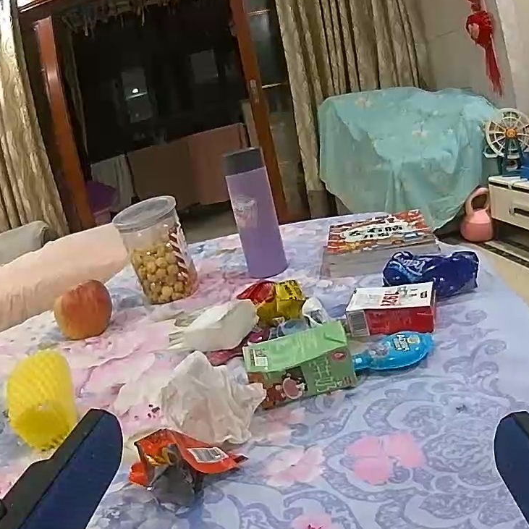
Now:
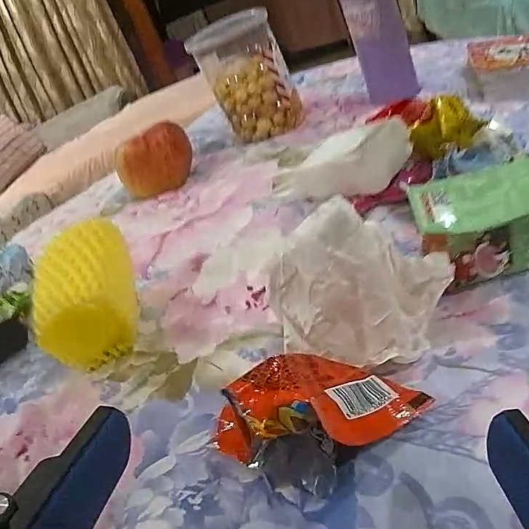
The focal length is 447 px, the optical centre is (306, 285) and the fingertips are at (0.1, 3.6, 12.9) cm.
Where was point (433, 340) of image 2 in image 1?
[255, 433]
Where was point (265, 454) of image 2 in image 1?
[156, 483]
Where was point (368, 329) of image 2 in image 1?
[214, 424]
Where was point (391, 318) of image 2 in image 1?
[227, 418]
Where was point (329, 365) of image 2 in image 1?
[192, 440]
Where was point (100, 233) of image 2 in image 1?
[56, 361]
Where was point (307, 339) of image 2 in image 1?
[181, 428]
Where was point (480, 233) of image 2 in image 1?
[283, 372]
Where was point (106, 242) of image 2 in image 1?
[60, 367]
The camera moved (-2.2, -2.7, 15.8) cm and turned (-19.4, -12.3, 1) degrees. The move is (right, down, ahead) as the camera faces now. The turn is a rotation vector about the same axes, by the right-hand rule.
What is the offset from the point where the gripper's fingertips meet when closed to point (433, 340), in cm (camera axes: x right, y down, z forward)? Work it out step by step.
Match in image 1: (255, 433)
Lens distortion: too large to triangulate
Depth: about 19.6 cm
Right of the camera: about 5.8 cm
Down from the camera: about 2.5 cm
Offset = (right, down, depth) - fingertips = (5.8, 2.5, 19.6) - (0.1, 3.6, 12.9) = (5.7, -1.1, 6.7) cm
Between the fingers? no
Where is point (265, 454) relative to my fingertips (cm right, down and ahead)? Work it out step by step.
Match in image 1: (156, 483)
Lens distortion: too large to triangulate
Depth: about 15.1 cm
Right of the camera: about -1.5 cm
Down from the camera: about 6.1 cm
Offset = (right, down, depth) - fingertips = (-1.5, 6.1, 15.1) - (0.1, 3.6, 12.9) = (-1.6, 2.5, 2.2) cm
Between the fingers? no
